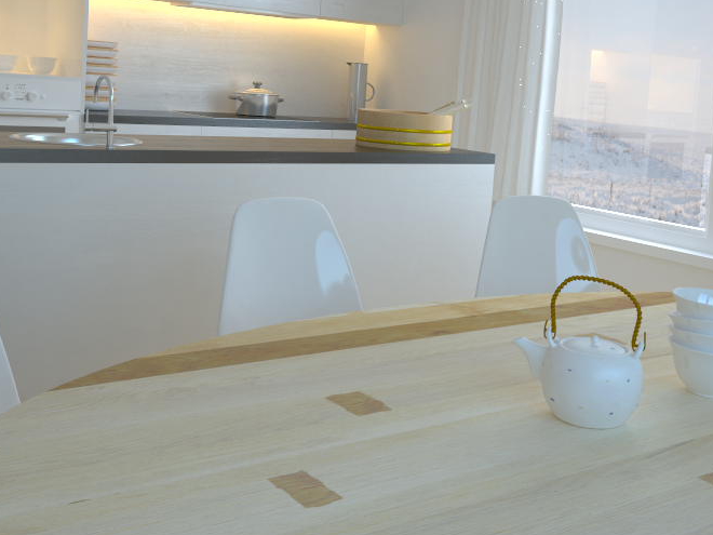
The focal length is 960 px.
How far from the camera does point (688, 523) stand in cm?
111

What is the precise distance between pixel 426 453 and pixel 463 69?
4.20 m

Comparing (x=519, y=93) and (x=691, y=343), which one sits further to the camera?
(x=519, y=93)

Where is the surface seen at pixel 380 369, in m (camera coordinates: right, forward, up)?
(0.04, 1.62, -0.17)

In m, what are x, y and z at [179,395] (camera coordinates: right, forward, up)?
(-0.26, 1.44, -0.18)

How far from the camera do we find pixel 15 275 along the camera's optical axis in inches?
107

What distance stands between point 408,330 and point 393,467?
67cm

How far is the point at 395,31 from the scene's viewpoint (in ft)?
19.0

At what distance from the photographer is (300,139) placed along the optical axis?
3747mm

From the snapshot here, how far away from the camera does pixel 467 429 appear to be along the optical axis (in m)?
1.36

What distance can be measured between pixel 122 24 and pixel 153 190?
8.49 feet

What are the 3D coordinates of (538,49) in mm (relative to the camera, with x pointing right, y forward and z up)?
(929, 4762, 1111)

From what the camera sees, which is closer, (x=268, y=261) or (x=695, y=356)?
(x=695, y=356)

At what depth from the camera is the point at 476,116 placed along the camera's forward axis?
16.8ft

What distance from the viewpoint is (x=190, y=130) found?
4878 mm

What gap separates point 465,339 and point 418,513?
2.47 feet

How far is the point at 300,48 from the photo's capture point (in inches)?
229

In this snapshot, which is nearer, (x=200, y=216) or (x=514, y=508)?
(x=514, y=508)

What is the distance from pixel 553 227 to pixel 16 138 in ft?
5.38

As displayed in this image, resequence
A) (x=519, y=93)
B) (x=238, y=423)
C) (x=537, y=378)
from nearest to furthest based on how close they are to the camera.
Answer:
1. (x=238, y=423)
2. (x=537, y=378)
3. (x=519, y=93)

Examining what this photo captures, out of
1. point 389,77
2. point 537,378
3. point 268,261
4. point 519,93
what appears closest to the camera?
point 537,378

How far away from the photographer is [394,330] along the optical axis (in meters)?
1.87

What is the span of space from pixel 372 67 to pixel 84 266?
354cm
